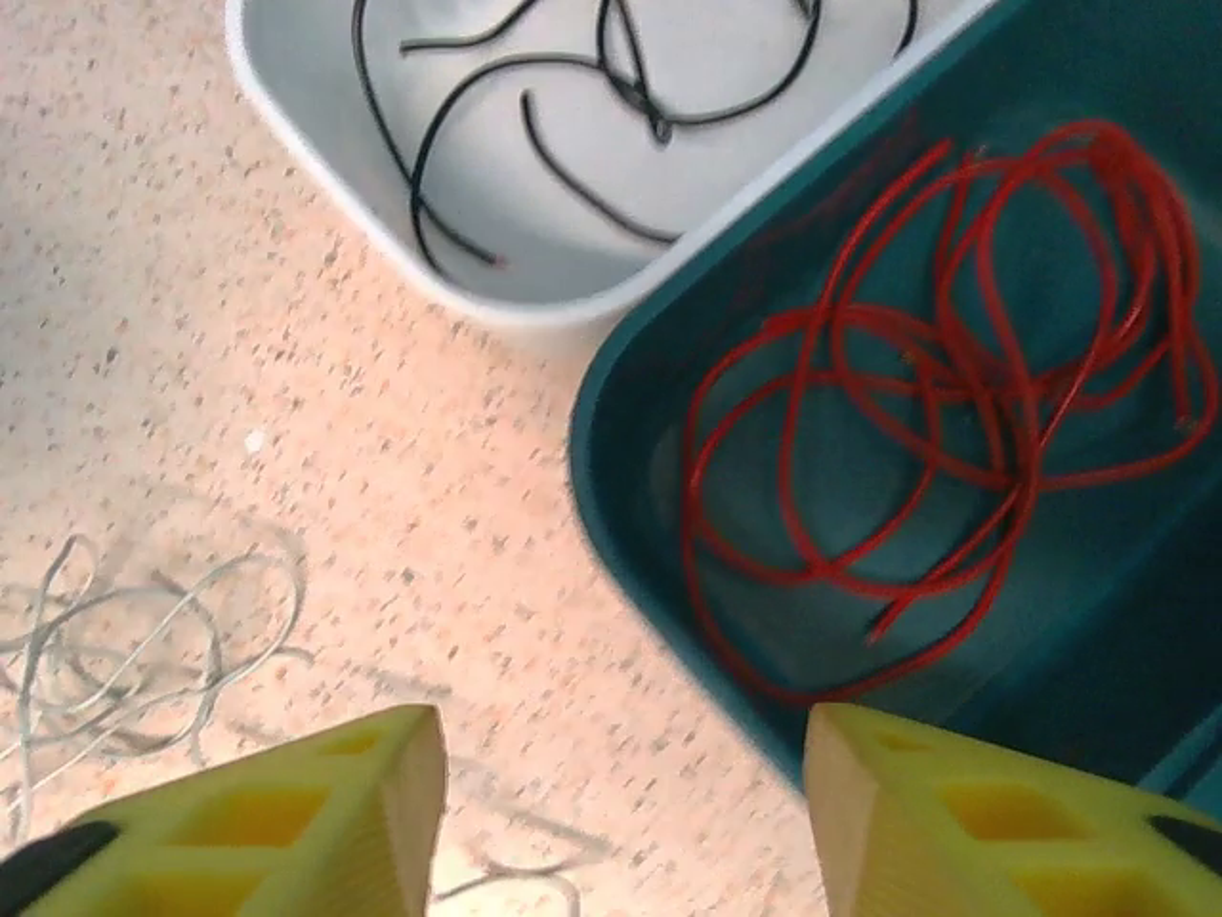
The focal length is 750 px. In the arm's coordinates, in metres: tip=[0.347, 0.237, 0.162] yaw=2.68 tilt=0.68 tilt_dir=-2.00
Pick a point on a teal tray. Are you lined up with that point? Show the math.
Teal tray: at (606, 478)
Going straight down, the gripper lands at: (637, 678)
Gap right in the image ~ -0.007 m
Gap up in the image ~ 0.055 m
Image right, in the arm's axes = (cos(yaw), sin(yaw)) = (cos(2.68), sin(2.68)) = (-0.895, 0.445)
Image up, in the arm's axes = (-sin(yaw), cos(yaw)) = (-0.445, -0.895)
Move = gap right * image right + gap up * image up = -0.007 * (-0.895, 0.445) + 0.055 * (-0.445, -0.895) = (-0.018, -0.052) m
Target = tip + move = (0.347, 0.237) + (-0.018, -0.052) = (0.329, 0.185) m
Length of the move = sqrt((-0.018)**2 + (-0.052)**2) = 0.055 m
Lined up (within 0.02 m)? 0.055 >= 0.02, so no
